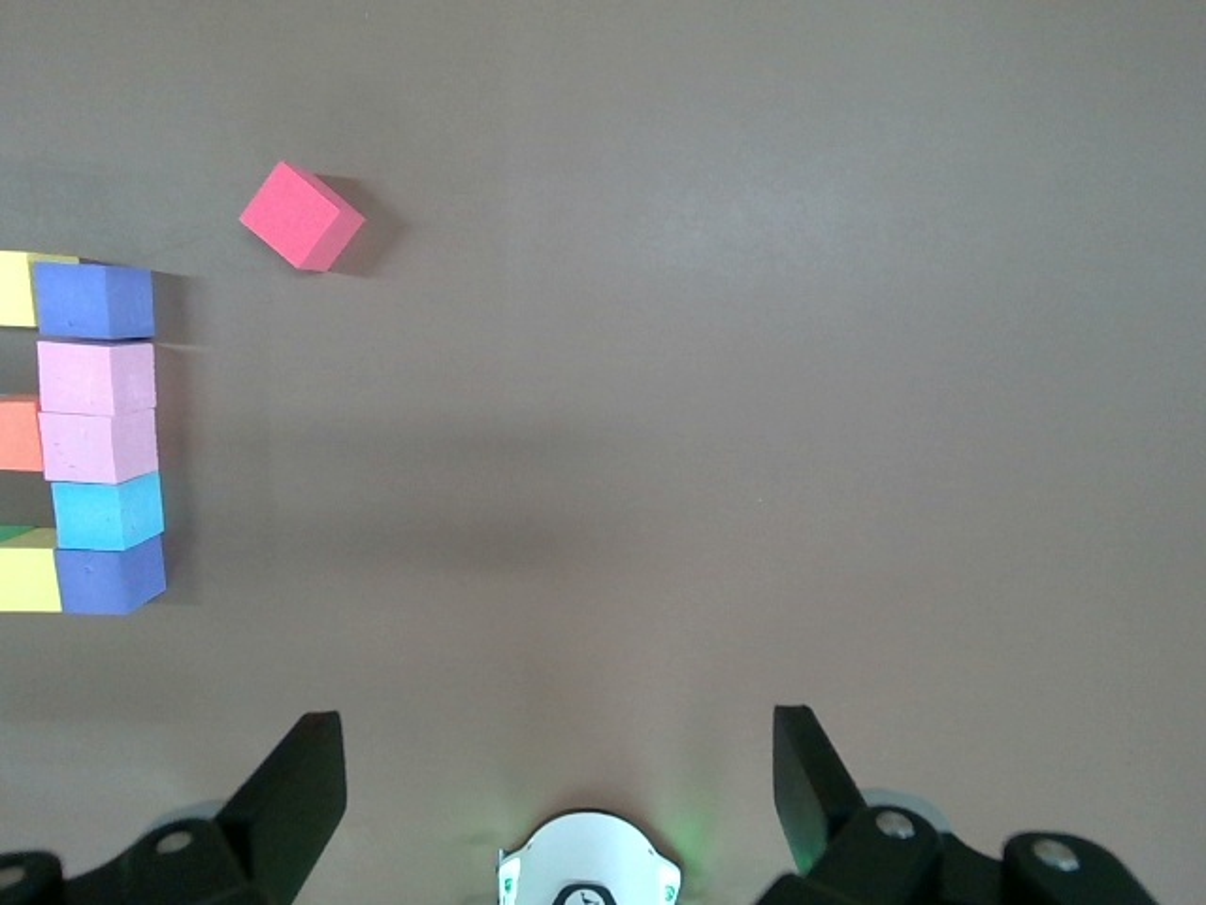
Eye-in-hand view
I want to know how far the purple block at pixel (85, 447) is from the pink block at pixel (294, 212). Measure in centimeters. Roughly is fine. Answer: 27 centimeters
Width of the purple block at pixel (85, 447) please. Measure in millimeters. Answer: 56 millimeters
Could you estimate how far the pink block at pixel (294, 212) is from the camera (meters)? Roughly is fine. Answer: 0.58 meters
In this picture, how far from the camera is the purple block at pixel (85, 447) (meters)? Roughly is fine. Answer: 0.62 meters
